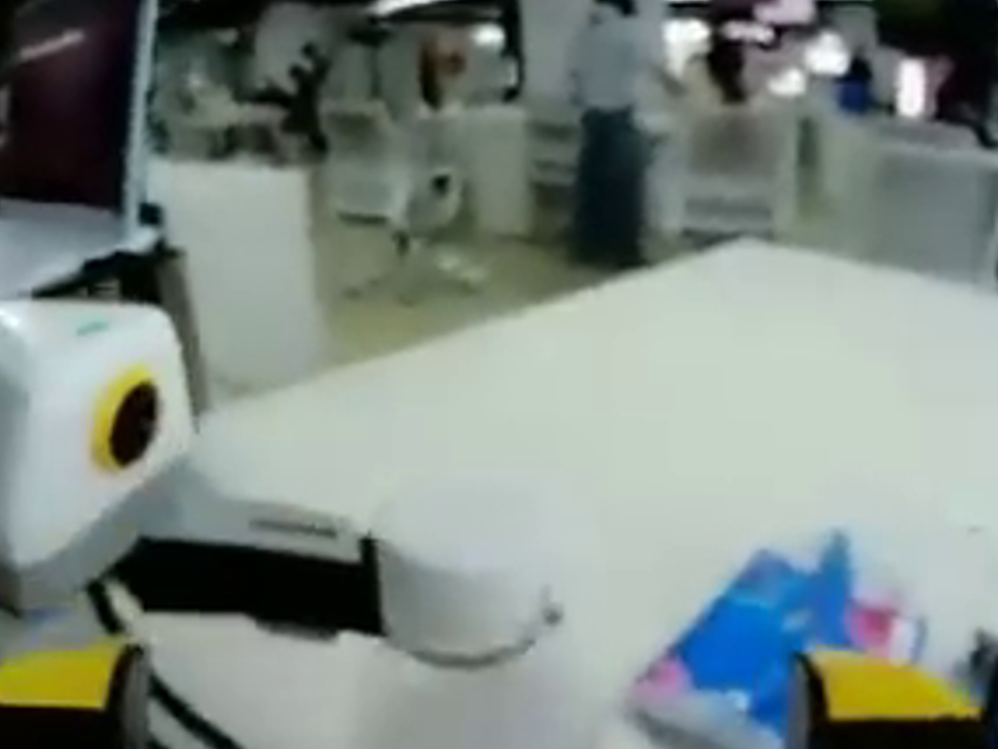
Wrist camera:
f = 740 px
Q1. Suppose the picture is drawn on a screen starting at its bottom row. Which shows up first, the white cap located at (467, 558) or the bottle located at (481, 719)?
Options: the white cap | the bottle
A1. the bottle

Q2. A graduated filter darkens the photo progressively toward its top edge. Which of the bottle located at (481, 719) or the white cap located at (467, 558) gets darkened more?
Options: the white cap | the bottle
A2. the white cap

